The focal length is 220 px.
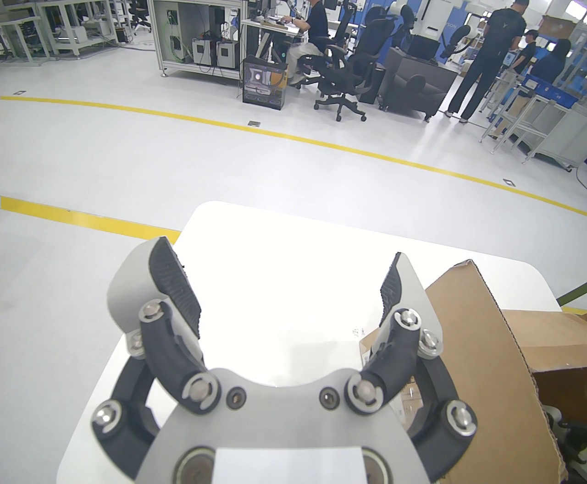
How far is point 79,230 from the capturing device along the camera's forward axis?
3.842 ft

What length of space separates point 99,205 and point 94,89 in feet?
6.46

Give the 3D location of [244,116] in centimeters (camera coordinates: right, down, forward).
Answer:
(-43.1, -130.4, 219.8)

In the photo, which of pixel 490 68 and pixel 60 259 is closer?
pixel 60 259

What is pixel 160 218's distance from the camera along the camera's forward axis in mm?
1292

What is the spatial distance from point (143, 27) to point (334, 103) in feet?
16.08

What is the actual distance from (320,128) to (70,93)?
2683mm

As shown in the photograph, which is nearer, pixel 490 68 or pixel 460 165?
pixel 460 165

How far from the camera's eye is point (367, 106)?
289.0 centimetres

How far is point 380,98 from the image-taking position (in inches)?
122.69

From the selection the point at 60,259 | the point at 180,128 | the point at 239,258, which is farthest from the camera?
the point at 180,128

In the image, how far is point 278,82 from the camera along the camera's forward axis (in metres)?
2.41

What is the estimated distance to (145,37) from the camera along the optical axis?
3.69m

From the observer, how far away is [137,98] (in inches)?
85.31

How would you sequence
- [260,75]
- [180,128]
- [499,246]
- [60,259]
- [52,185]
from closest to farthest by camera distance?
1. [60,259]
2. [52,185]
3. [499,246]
4. [180,128]
5. [260,75]

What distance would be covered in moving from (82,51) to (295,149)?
401.3 cm

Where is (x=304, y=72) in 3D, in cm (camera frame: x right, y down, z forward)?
(25.7, -245.1, 303.3)

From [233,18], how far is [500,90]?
4405 mm

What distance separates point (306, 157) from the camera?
6.211ft

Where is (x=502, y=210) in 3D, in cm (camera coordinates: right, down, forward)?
(194.2, -30.8, 186.2)

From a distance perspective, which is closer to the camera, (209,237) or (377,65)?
(209,237)

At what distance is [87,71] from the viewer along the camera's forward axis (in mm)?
2501

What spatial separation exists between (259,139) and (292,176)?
57.1cm
